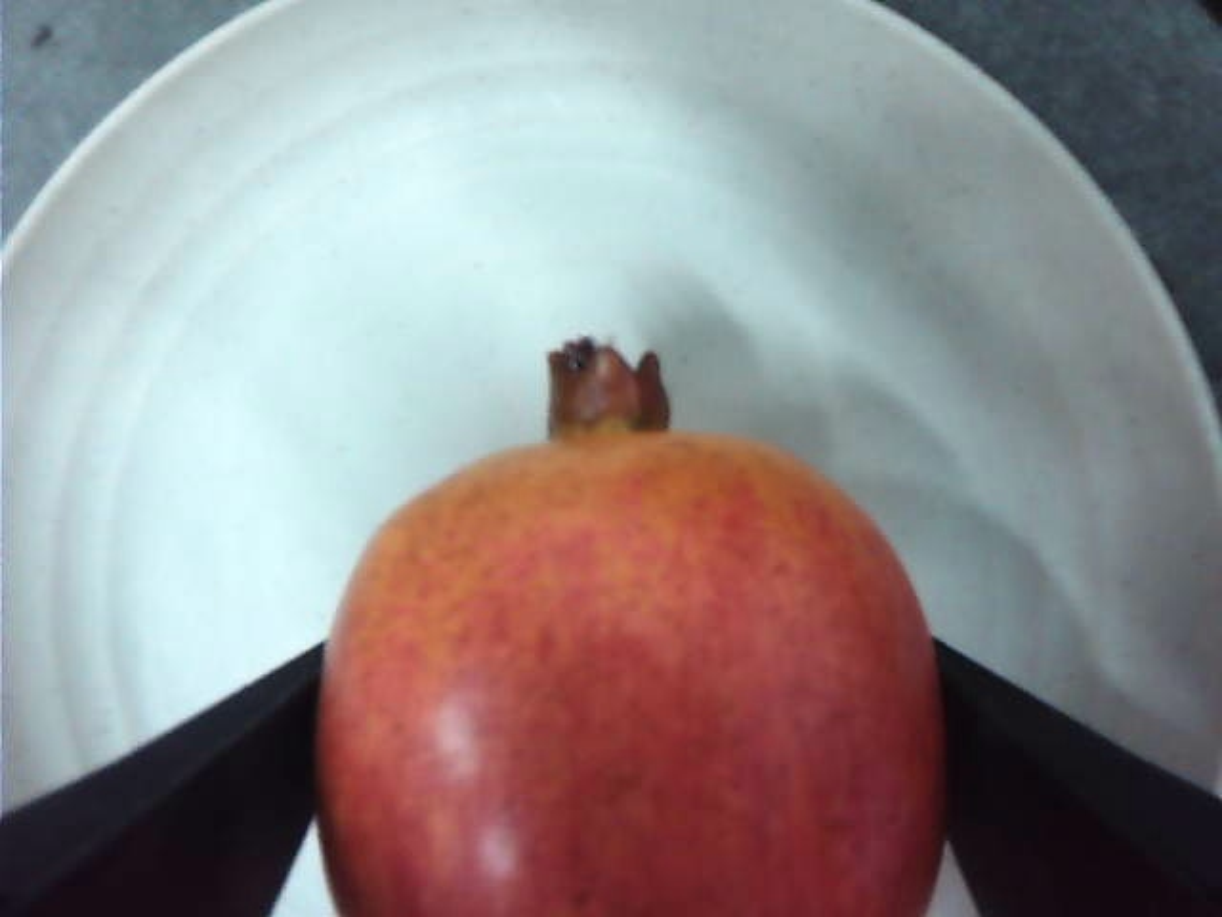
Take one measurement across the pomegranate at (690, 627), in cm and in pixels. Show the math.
Physical size ≈ 6.6 cm
Edges: (333, 627), (927, 627)
Size in pixels = 927 − 333 = 594 px
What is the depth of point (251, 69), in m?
0.14
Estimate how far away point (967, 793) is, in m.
0.10
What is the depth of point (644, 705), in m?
0.08
